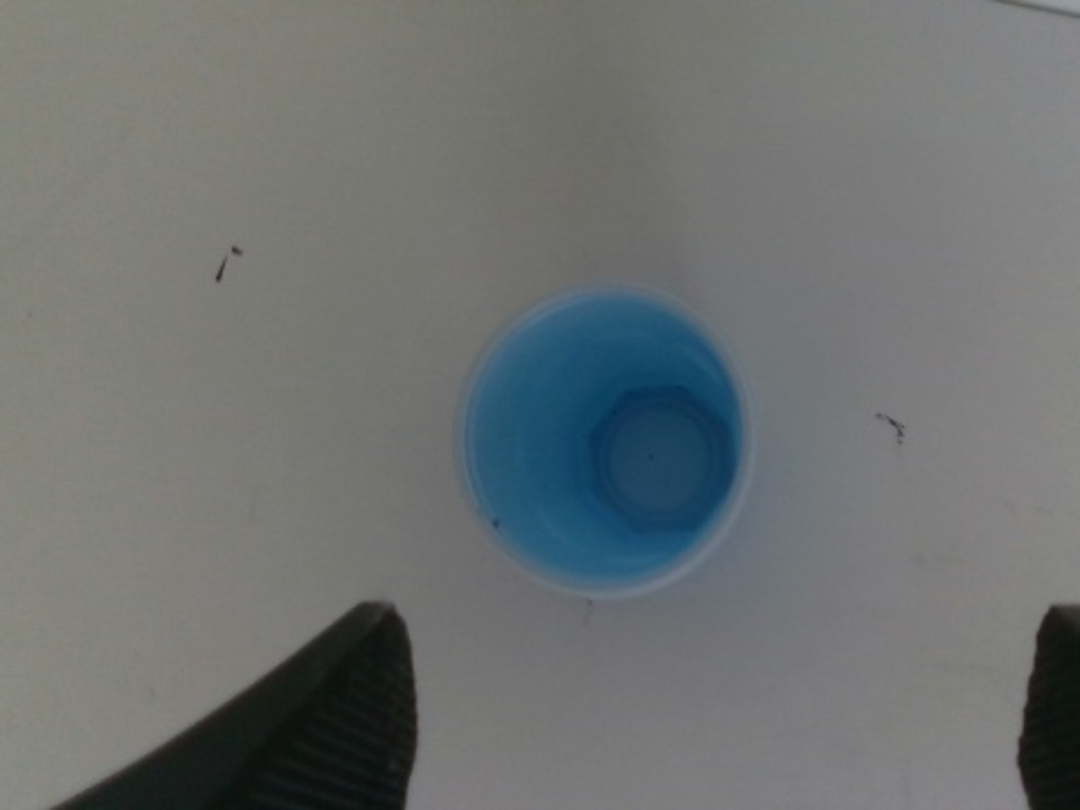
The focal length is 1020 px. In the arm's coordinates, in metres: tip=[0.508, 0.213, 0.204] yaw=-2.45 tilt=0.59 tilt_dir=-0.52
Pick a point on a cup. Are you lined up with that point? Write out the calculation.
Cup: pixel (601, 442)
Going straight down, the gripper lands at: (836, 631)
Offset right in the picture ~ -0.068 m
Offset up in the picture ~ 0.055 m
Picture right, in the arm's axes = (cos(yaw), sin(yaw)) = (cos(-2.45), sin(-2.45)) = (-0.770, -0.638)
Picture up, in the arm's axes = (-sin(yaw), cos(yaw)) = (0.638, -0.770)
Move = offset right * picture right + offset up * picture up = -0.068 * (-0.770, -0.638) + 0.055 * (0.638, -0.770) = (0.087, 0.001) m
New position = tip + move = (0.508, 0.213) + (0.087, 0.001) = (0.595, 0.214) m
Length of the move = sqrt(0.087**2 + 0.001**2) = 0.087 m
Lined up (within 0.02 m)? 0.087 >= 0.02, so no
